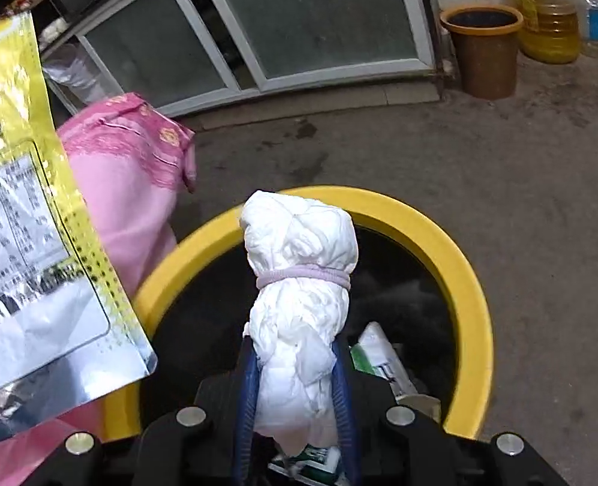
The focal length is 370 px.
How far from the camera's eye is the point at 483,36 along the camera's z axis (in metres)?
0.844

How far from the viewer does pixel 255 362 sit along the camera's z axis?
0.105 meters

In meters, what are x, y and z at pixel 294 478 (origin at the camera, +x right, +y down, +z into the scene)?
(-0.004, 0.256, 0.343)

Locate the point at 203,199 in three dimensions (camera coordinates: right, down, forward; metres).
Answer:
(-0.324, -0.149, 1.224)

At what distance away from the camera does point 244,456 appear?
7.0 cm

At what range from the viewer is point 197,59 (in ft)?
4.046

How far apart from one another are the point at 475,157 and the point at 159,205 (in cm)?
80.2

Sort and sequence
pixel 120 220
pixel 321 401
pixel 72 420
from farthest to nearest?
pixel 120 220, pixel 72 420, pixel 321 401

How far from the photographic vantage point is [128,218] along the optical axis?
1.326 feet

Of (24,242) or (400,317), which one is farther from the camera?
(400,317)

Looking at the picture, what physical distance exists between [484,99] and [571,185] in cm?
44.2

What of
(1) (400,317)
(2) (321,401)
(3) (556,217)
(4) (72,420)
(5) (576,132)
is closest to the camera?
(2) (321,401)

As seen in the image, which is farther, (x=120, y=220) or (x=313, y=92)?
(x=313, y=92)

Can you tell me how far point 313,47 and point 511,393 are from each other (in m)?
1.083

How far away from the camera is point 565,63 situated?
1001 millimetres

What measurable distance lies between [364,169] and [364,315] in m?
0.732

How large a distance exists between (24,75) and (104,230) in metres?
0.261

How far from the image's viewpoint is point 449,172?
898mm

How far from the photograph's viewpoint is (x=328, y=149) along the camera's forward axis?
3.738 feet

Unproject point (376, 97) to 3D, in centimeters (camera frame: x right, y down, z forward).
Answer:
(26.3, -49.1, 115.8)

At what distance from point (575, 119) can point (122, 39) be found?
1659 mm

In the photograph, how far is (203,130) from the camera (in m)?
1.530
